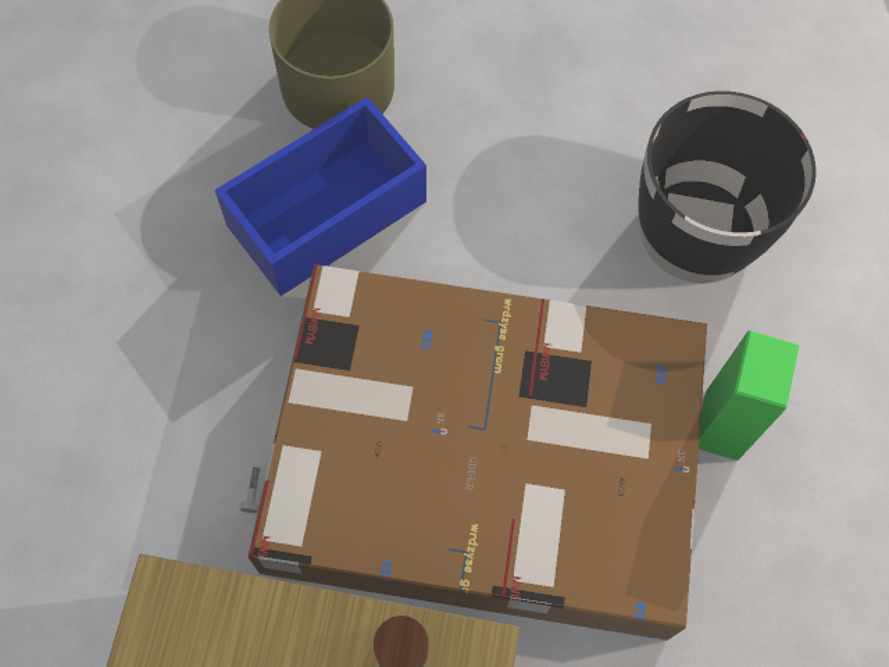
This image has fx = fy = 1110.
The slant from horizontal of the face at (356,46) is 0 degrees.
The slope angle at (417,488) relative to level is 0 degrees.
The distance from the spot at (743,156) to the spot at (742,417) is 12 cm.
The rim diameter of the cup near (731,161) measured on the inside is 6 cm.
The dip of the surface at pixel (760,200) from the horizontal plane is 78 degrees.
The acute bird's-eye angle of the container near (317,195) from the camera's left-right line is 37 degrees.
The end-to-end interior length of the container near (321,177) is 7 cm.
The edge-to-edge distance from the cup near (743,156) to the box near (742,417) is 4 cm.
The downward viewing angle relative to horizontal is 67 degrees.
